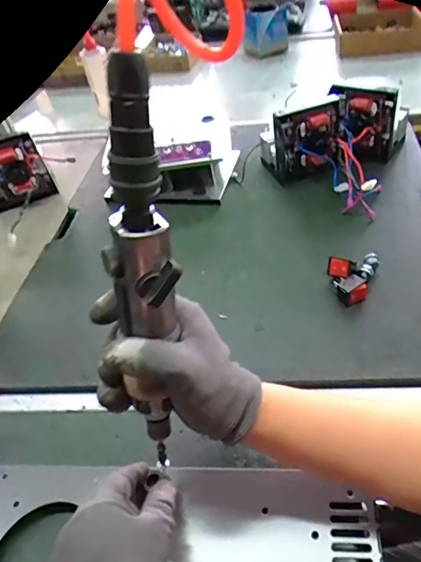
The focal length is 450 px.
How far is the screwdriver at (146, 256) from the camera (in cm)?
28.1
